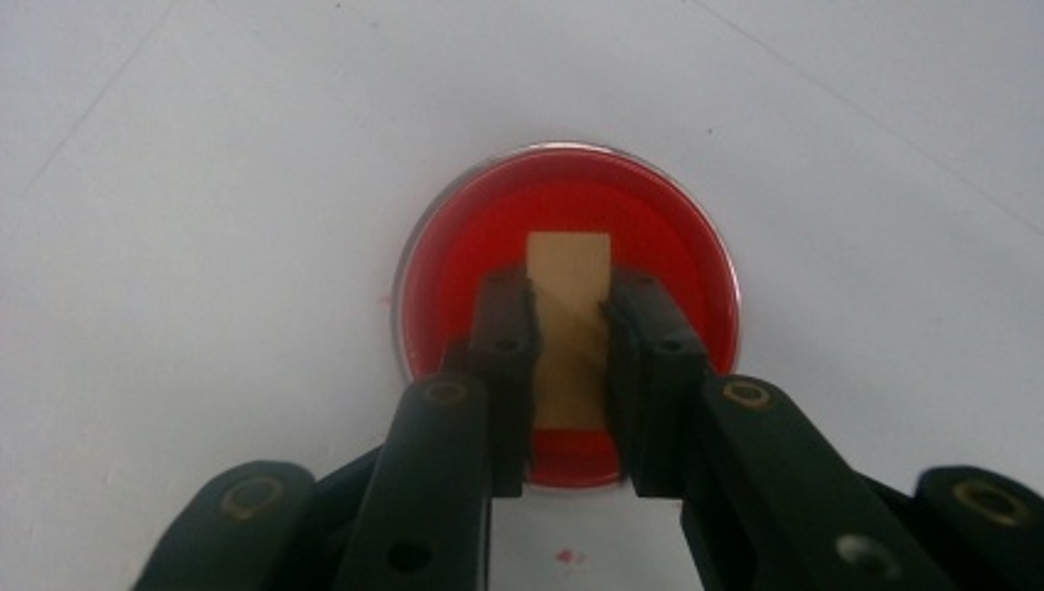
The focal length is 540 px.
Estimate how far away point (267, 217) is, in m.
0.128
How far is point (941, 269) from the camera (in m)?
0.146
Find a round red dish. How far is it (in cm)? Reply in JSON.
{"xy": [560, 188], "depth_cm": 12.3}
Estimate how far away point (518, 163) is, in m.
0.119
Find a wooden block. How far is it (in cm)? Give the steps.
Position in the image: (567, 254)
Endpoints: (568, 232), (568, 427)
Size in pixels = 427 - 232 = 195 px
Actual size: about 3.3 cm
Depth = focal length * actual size / size in pixels = 540 * 3.3 / 195 = 9.1 cm
